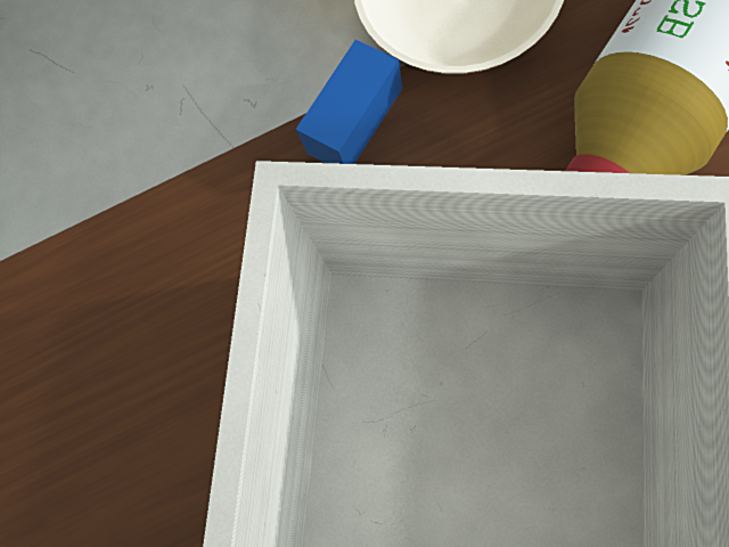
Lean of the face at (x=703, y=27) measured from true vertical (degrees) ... 87
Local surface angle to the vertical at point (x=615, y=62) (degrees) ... 47
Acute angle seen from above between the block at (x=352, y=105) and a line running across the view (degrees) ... 59
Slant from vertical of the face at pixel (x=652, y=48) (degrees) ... 69
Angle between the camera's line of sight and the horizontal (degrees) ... 73
